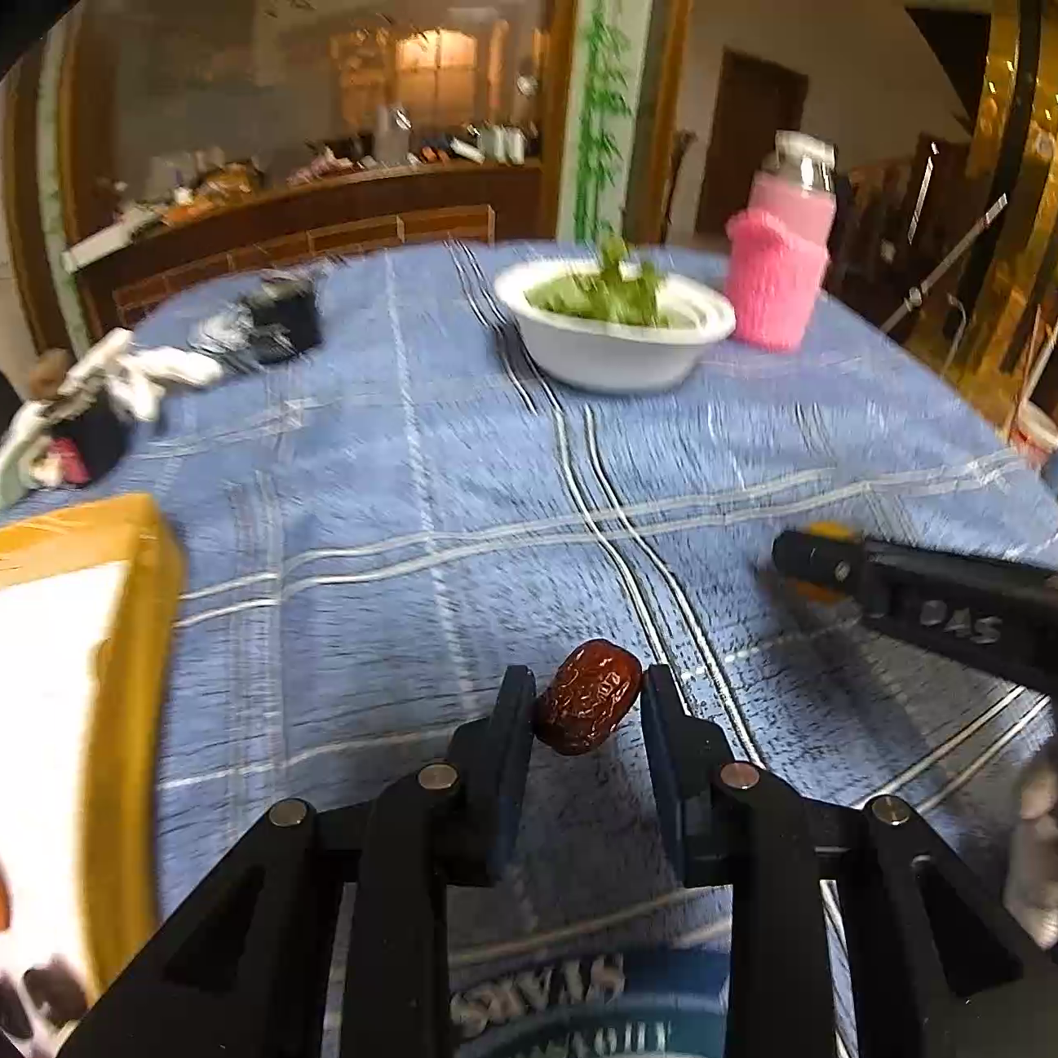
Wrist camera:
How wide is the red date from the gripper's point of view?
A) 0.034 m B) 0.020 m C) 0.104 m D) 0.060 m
B) 0.020 m
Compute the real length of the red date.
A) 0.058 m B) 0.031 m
B) 0.031 m
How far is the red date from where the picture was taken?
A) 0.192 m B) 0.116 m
B) 0.116 m
